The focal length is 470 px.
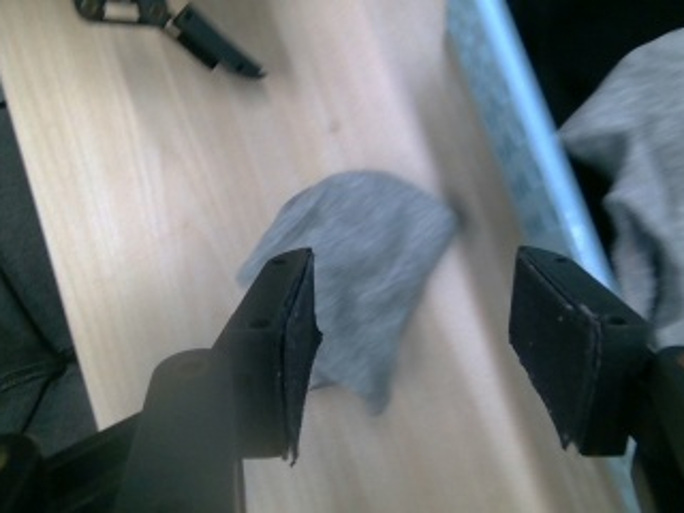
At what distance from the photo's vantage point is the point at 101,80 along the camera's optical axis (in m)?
0.235

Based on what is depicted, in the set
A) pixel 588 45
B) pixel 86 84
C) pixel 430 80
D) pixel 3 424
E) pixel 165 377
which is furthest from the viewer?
pixel 3 424

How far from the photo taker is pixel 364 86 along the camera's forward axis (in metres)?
0.212

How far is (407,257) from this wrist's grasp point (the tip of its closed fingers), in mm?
87

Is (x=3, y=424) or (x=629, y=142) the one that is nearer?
(x=629, y=142)

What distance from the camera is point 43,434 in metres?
0.329

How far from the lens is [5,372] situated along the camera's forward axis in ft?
1.104

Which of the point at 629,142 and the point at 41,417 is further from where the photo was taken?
the point at 41,417

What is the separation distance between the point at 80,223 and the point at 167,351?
7.6 cm

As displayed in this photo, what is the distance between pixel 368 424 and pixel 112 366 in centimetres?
12.2

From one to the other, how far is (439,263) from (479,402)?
6.1 cm

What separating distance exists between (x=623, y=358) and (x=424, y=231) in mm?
135

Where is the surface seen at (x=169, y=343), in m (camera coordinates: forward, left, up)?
(0.220, 0.079, -0.040)

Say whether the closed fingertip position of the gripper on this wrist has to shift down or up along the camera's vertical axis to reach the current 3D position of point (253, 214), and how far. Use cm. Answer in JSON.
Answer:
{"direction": "up", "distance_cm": 2.6}

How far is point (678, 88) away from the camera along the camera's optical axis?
0.502ft

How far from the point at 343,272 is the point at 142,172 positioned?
4.38 inches

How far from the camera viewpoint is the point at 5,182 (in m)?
0.324

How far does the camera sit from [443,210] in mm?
201

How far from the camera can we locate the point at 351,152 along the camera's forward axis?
211 mm

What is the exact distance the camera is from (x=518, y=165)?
162 millimetres

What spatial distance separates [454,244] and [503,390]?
65 mm

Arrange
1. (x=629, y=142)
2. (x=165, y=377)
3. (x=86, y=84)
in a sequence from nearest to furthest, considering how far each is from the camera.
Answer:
(x=165, y=377), (x=629, y=142), (x=86, y=84)

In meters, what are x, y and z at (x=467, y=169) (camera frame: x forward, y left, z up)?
(0.201, -0.055, 0.038)

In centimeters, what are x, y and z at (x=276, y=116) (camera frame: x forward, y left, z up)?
(21.8, 3.0, 6.5)

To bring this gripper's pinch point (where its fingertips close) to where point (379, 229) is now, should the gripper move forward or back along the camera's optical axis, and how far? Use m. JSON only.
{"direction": "forward", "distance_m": 0.086}

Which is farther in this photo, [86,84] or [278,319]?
[86,84]

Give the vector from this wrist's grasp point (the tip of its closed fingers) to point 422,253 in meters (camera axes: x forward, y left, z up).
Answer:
(0.087, -0.018, 0.008)
